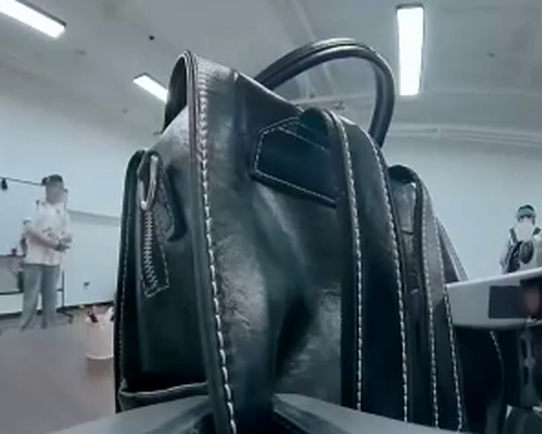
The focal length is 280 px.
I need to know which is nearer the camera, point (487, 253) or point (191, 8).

point (191, 8)

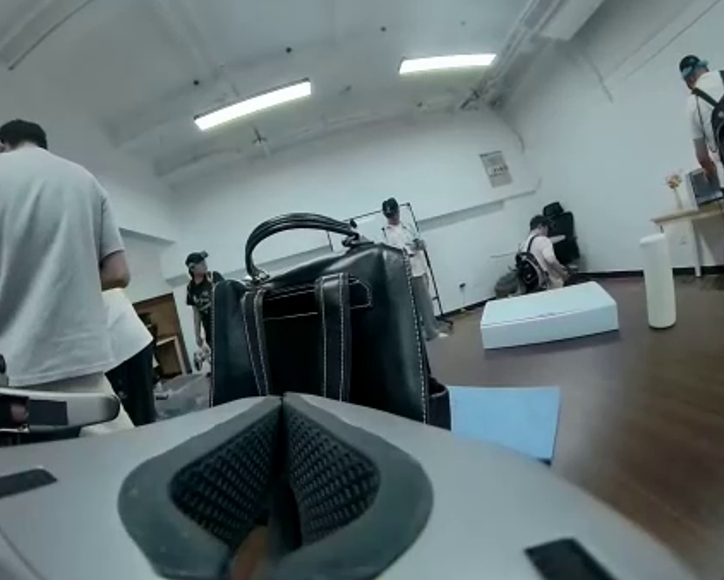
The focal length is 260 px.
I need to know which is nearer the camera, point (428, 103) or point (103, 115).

point (103, 115)

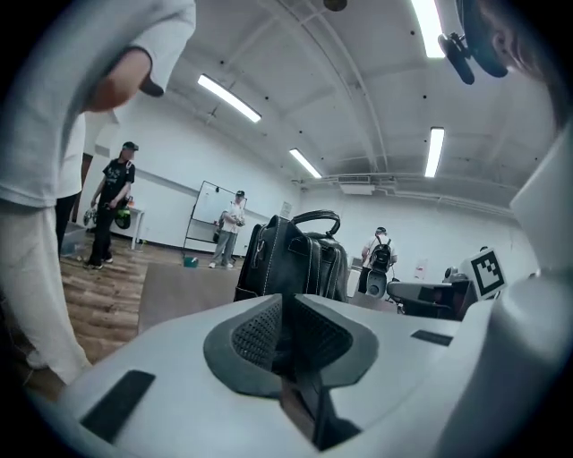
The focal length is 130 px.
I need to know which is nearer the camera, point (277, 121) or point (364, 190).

point (277, 121)

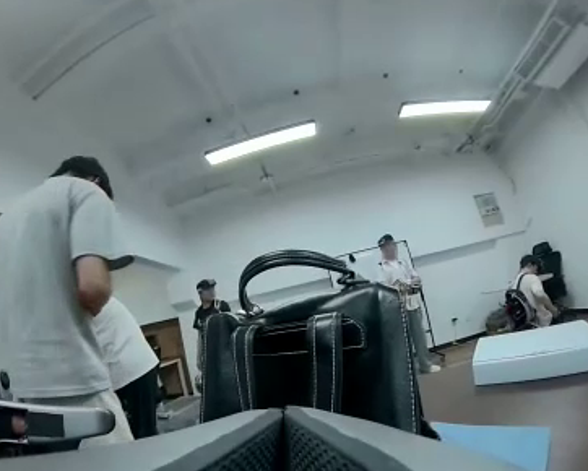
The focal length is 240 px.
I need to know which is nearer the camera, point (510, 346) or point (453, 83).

point (510, 346)

